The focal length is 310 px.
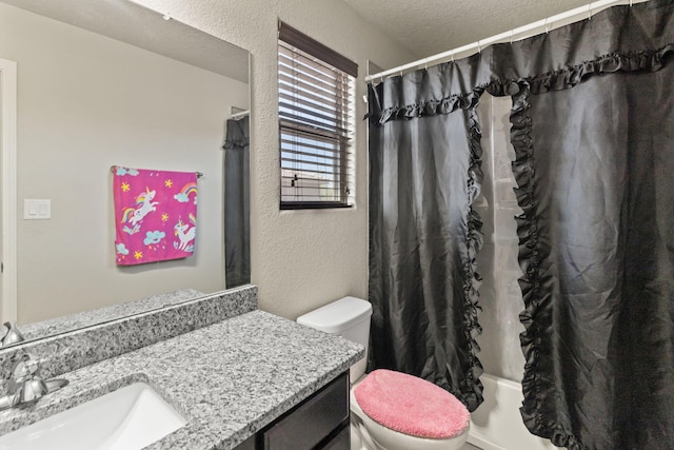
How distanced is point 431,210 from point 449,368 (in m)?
0.86

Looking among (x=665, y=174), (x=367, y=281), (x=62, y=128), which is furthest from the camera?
(x=367, y=281)

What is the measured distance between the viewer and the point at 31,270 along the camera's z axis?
2.63ft

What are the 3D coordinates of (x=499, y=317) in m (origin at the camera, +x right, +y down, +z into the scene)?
(0.91, 0.52, 1.72)

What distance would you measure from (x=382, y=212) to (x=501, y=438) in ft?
4.51

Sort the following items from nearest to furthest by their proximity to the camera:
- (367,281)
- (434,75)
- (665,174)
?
(665,174) → (434,75) → (367,281)

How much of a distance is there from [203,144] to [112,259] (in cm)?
50

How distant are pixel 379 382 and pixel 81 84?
5.20 ft

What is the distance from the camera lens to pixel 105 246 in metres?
0.92

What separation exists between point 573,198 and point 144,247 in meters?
1.70

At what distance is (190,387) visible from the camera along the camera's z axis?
748 millimetres

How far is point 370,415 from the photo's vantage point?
1300mm

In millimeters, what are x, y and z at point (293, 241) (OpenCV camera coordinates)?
(-214, 82, 1499)

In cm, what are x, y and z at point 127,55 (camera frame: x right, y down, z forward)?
(-65, -53, 95)

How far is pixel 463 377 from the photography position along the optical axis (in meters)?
1.61

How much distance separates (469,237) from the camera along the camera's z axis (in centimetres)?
156

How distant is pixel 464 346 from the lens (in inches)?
63.3

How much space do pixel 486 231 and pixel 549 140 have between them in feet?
1.81

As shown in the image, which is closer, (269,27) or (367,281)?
(269,27)

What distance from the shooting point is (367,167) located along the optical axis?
199 cm

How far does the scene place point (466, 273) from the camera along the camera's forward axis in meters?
1.58

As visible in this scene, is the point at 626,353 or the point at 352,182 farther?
the point at 352,182

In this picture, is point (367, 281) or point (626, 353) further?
point (367, 281)
